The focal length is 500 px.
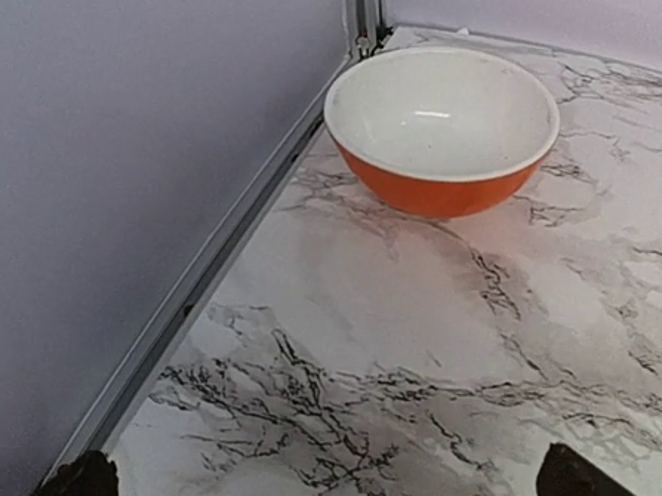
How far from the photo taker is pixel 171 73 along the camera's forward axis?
250mm

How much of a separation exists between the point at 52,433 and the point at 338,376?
152 millimetres

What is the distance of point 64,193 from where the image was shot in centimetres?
20.4

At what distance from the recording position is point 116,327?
0.839 ft

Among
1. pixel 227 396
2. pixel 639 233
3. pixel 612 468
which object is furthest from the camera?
pixel 639 233

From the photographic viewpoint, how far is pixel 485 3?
16.15 inches

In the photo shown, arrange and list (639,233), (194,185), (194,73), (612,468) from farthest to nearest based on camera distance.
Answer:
(194,185) → (194,73) → (639,233) → (612,468)

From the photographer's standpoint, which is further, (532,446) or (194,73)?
(194,73)

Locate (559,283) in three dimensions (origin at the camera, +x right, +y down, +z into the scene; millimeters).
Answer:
(111, 18, 226)

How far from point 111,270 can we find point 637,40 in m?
0.46

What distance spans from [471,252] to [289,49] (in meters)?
0.22

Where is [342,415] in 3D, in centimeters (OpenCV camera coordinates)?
(0.5, 6.9, 19.8)

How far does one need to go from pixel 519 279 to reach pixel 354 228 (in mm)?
89

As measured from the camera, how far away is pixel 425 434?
0.616 ft

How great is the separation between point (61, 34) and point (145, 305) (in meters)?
0.16

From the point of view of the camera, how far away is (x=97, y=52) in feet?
0.65

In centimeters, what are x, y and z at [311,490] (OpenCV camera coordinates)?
(-0.7, 9.4, 17.8)

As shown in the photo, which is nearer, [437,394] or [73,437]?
[437,394]

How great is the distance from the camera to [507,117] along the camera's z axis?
0.26 metres

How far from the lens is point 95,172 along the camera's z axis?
0.22 metres

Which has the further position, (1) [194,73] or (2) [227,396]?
(1) [194,73]

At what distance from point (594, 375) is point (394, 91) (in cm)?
18.3

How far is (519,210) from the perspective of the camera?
26.0cm
